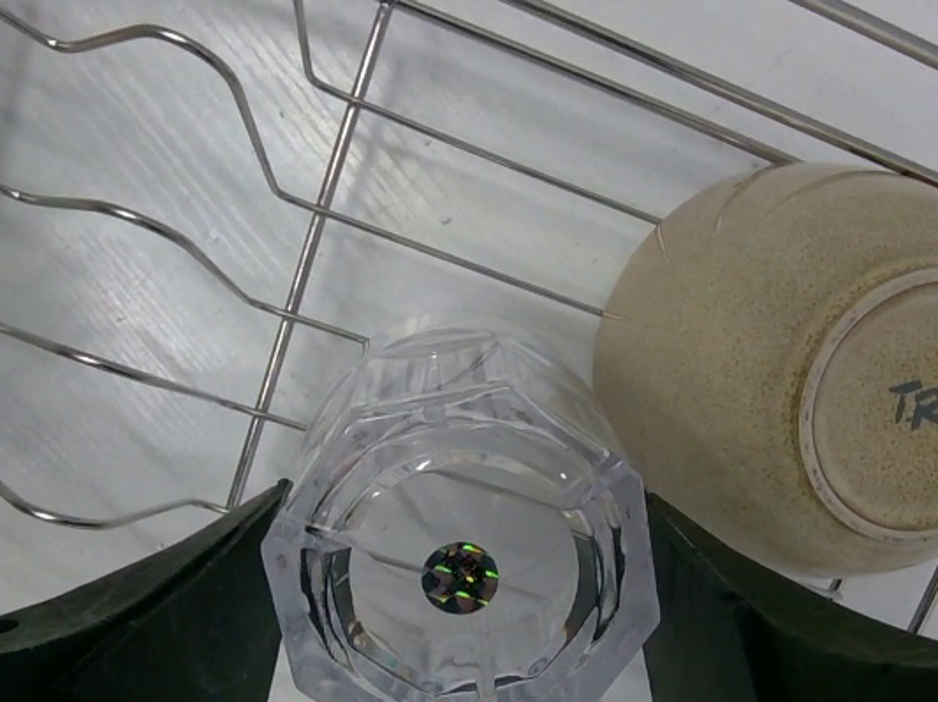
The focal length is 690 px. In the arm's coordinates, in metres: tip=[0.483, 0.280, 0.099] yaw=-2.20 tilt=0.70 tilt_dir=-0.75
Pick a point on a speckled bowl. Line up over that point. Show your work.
Speckled bowl: pixel (815, 356)
Spot straight below the gripper: (462, 504)
Error right in the picture ≈ 0.073 m
Error up in the picture ≈ 0.032 m
Picture right, in the arm's axes = (cos(yaw), sin(yaw)) = (cos(-2.20), sin(-2.20)) = (-0.589, -0.808)
Picture up, in the arm's axes = (-sin(yaw), cos(yaw)) = (0.808, -0.589)
Move = error right × picture right + error up × picture up = 0.073 × (-0.589, -0.808) + 0.032 × (0.808, -0.589) = (-0.017, -0.078) m
Goal = tip + move = (0.483, 0.280) + (-0.017, -0.078) = (0.466, 0.202) m
Length of the move = √((-0.017)² + (-0.078)²) = 0.080 m
Lined up to begin with (within 0.02 m)? 0.080 ≥ 0.02, so no
